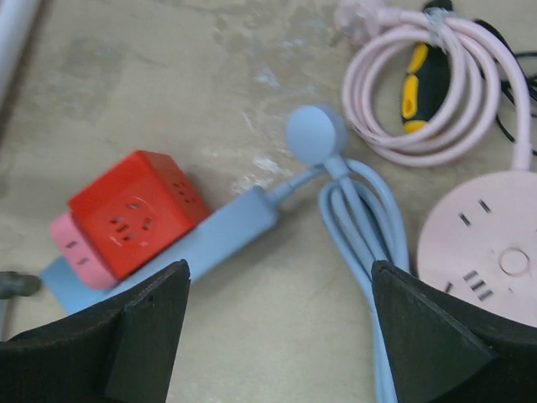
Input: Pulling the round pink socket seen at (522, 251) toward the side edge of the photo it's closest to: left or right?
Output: Right
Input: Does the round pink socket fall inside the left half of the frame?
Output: No
